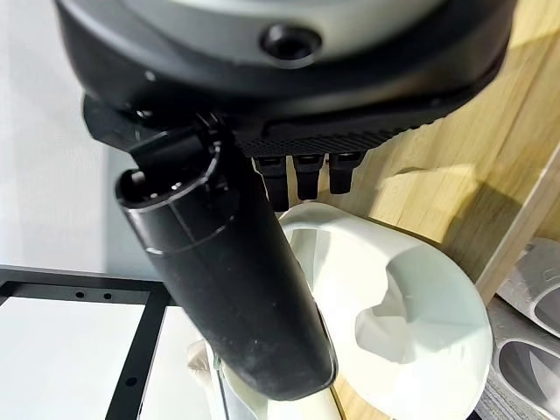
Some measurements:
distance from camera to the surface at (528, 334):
13 inches
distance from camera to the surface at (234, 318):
3 inches
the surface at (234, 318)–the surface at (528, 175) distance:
5 inches
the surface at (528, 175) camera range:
4 inches
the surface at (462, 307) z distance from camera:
4 inches
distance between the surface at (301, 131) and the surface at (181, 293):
2 inches
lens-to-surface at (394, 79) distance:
2 inches
